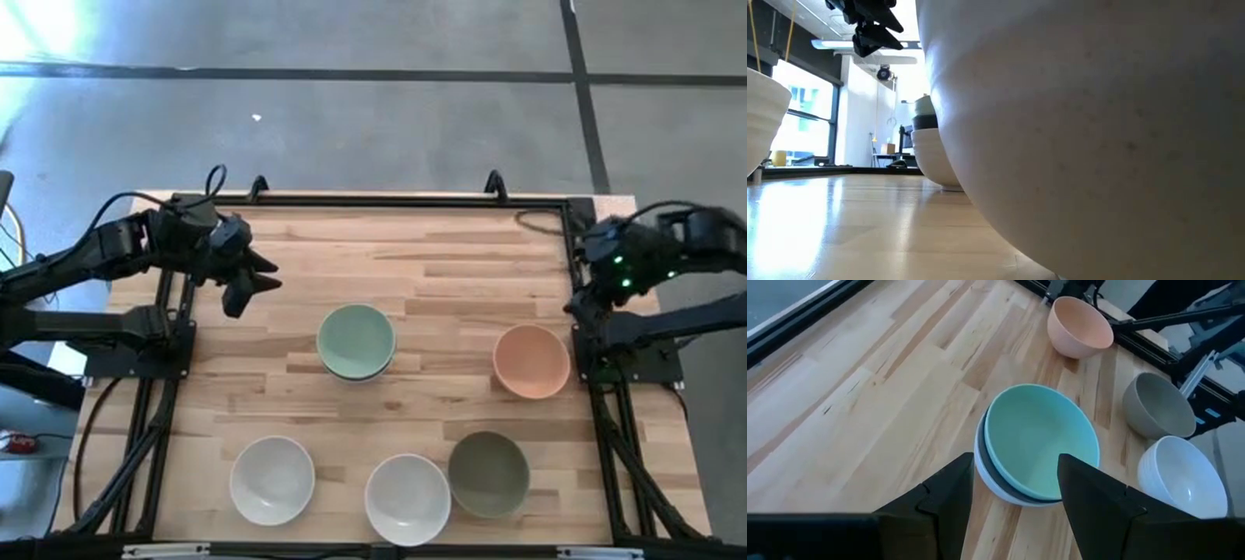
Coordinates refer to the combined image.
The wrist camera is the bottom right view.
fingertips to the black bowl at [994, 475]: 0.175 metres.
